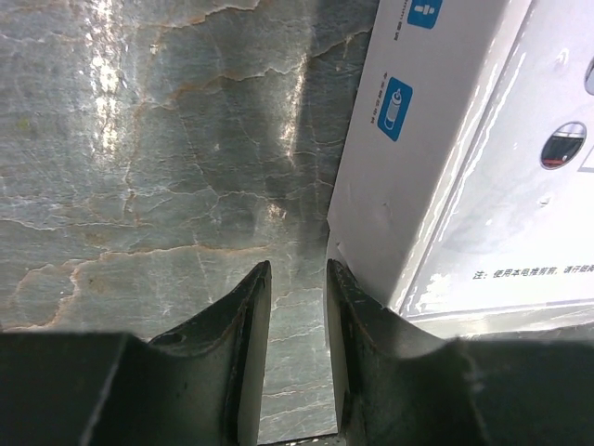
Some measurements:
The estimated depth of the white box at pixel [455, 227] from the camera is 100 millimetres.
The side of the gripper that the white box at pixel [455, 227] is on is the right.
